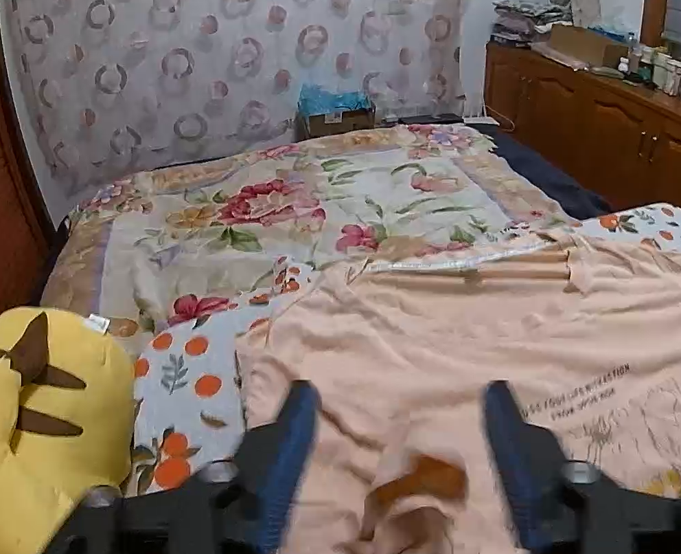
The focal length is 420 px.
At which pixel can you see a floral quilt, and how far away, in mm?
[307, 211], 1012 mm

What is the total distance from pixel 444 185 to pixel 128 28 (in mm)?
1534

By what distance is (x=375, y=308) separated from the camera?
0.333 meters

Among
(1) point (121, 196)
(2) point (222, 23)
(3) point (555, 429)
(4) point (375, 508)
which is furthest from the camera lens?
(2) point (222, 23)

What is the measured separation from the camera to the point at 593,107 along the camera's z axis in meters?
1.402

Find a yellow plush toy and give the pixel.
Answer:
(40, 445)

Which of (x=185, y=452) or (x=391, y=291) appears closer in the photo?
(x=185, y=452)

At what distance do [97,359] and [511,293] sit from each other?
476 millimetres

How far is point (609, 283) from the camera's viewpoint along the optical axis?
0.333m

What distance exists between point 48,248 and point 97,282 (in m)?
0.387

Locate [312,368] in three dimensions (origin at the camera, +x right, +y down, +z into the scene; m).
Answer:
(-0.020, 0.064, 0.294)

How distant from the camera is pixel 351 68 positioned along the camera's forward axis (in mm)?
1861

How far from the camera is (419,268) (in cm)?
36.5

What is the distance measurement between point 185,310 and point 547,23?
1958 mm

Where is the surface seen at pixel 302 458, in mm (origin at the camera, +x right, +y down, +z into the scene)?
(-10, 43, 95)

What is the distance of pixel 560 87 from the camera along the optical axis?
1.550 m

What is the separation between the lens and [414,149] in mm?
1271

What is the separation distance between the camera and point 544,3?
71.04 inches

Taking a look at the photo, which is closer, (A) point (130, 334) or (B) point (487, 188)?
(A) point (130, 334)
